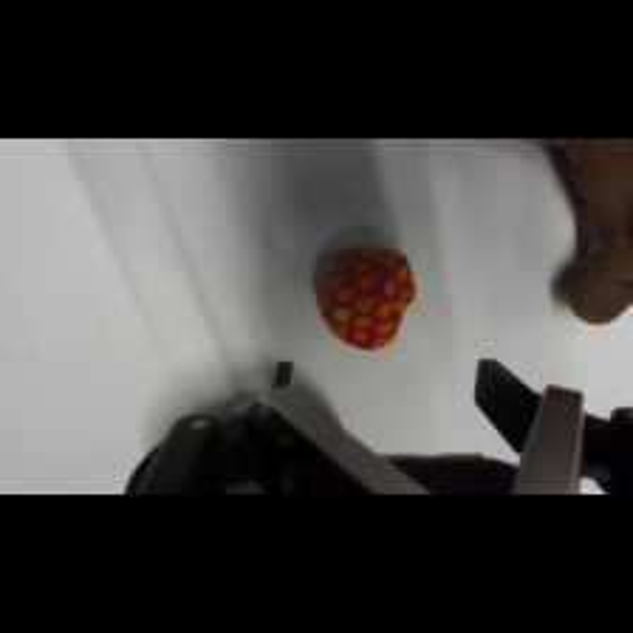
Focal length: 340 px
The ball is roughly 6.1 centimeters across.
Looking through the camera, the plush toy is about 23.3 centimeters away.
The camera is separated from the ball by 21.7 centimeters.
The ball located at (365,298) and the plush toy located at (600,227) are 17.0 centimeters apart.
